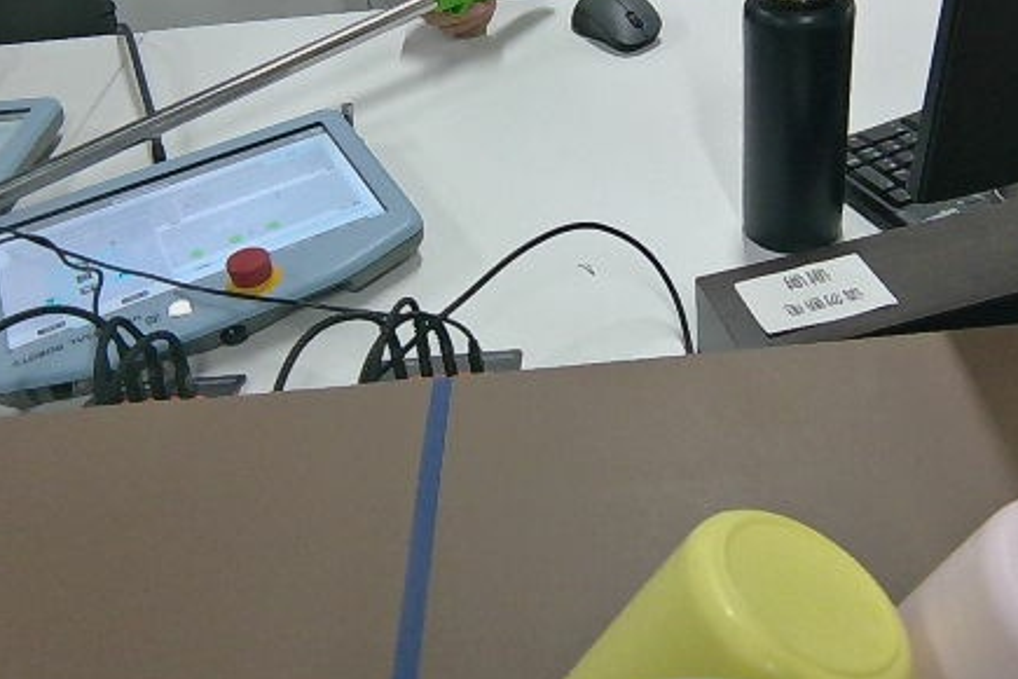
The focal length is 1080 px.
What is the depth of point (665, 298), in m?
0.730
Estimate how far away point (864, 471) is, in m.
0.465
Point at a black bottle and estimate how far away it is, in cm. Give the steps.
Location: (796, 12)
Edges: (744, 83), (847, 84)
Apparent size = √((847 - 744)² + (84 - 83)²) = 103 px
True size ≈ 6.5 cm
Depth = focal length × true size / apparent size = 1080 × 6.5 / 103 = 68.2 cm
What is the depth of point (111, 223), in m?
0.807
